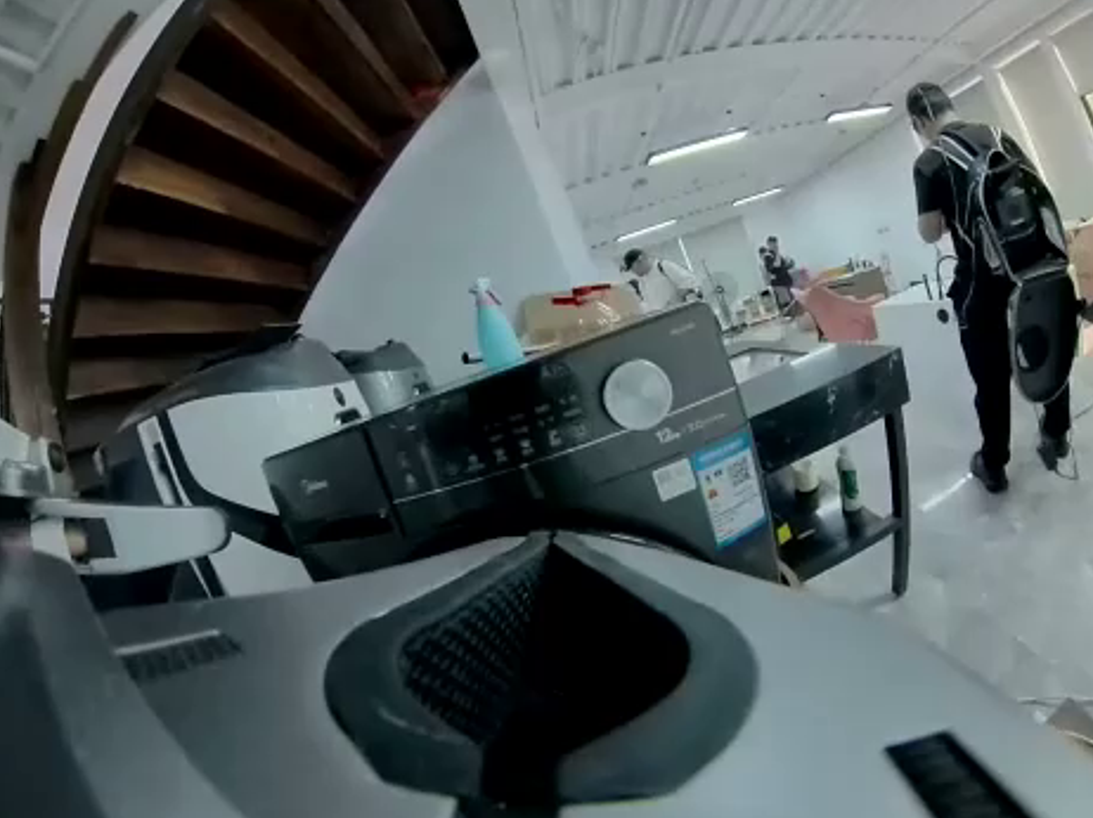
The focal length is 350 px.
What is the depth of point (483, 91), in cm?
177.9
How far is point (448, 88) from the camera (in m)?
1.668
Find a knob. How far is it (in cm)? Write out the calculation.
Position in the image: (635, 388)
Edges: (613, 419), (664, 369)
Size in pixels = √((664 - 613)² + (419 - 369)²) = 71 px
Physical size ≈ 6.5 cm
Depth = focal length · physical size / size in pixels = 350 · 6.5 / 71 = 32.0 cm
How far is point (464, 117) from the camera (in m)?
1.776
